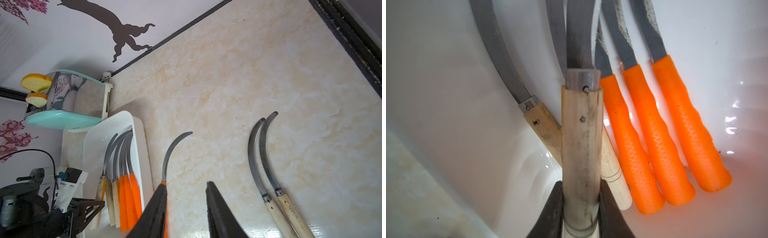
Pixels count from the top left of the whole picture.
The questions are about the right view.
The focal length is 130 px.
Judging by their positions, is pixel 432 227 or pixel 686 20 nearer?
pixel 686 20

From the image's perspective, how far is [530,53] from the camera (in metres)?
0.11

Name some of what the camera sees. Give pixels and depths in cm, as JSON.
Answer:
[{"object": "wooden-handled sickle", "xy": [582, 133], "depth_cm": 5.8}]

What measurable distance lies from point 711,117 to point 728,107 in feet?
0.06

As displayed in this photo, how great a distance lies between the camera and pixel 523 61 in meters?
0.11

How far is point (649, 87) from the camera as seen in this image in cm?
12.1

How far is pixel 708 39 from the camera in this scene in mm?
109

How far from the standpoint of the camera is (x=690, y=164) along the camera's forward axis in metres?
0.14

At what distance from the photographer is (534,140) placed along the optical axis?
13.3cm

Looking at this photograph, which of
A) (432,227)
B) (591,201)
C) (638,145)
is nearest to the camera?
(591,201)

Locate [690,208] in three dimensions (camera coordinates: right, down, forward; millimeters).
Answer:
(118, 94, 140)

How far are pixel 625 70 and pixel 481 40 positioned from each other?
113mm

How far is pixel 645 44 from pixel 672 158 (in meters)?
0.10

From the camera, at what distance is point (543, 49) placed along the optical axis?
0.351 ft

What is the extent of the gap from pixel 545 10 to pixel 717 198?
23.0cm

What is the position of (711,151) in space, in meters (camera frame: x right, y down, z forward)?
(0.130, 0.035, 0.129)

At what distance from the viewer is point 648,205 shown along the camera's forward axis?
0.14 m

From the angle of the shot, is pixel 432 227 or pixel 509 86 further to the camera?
pixel 432 227
